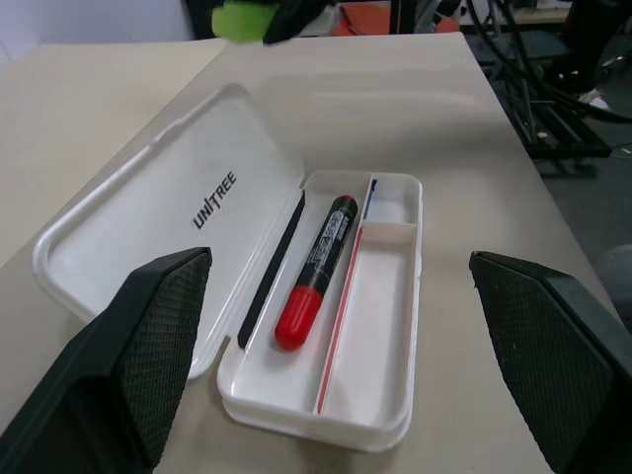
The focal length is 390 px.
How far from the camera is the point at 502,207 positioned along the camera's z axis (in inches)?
10.84

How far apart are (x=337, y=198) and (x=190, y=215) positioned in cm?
11.9

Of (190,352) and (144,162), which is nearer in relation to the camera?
(190,352)

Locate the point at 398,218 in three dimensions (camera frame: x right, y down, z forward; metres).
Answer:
(0.057, -0.014, 0.271)

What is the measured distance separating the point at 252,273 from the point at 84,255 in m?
0.088

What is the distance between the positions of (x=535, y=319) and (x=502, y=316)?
0.013 metres

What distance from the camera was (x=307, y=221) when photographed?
0.915ft

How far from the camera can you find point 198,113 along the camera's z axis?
0.216m

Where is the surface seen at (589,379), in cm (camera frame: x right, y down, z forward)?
(4.3, 2.2, 6.1)

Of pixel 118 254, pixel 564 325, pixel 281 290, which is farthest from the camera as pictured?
pixel 281 290

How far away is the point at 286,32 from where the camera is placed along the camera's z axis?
0.237 metres

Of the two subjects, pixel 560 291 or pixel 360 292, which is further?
pixel 360 292

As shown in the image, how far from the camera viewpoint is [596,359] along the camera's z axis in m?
0.059

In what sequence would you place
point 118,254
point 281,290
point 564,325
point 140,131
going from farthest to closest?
point 140,131, point 281,290, point 118,254, point 564,325

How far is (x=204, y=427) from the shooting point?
0.171 metres

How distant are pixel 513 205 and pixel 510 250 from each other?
5.3 cm

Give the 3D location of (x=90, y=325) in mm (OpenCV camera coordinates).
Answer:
(-37, 14, 64)

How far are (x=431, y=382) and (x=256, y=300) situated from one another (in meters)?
0.101

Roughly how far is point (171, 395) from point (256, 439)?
0.347ft

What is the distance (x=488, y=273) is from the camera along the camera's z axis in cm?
9.4

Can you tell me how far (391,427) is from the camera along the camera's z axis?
158 mm

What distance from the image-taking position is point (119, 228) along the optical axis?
171mm

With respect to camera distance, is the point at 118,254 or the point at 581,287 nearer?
the point at 581,287
